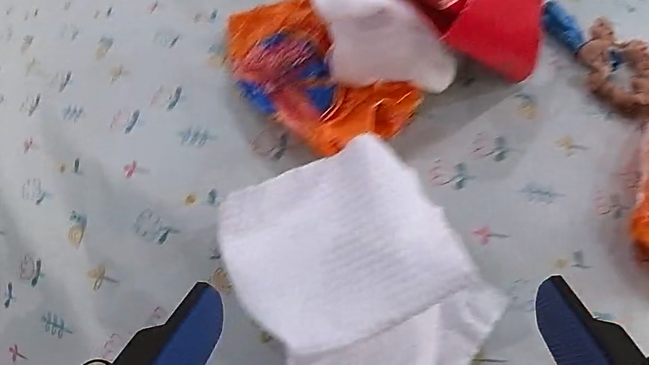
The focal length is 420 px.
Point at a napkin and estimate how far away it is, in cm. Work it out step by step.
Position in the image: (355, 259)
Endpoints: (279, 341), (447, 220)
Apparent span = √((447 - 279)² + (341 - 220)²) = 207 px
Real span ≈ 7.8 cm
Distance = focal length × real span / apparent span = 420 × 7.8 / 207 = 15.8 cm
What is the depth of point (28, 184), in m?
0.197
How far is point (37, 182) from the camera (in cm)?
19.9
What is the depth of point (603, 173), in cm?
22.6
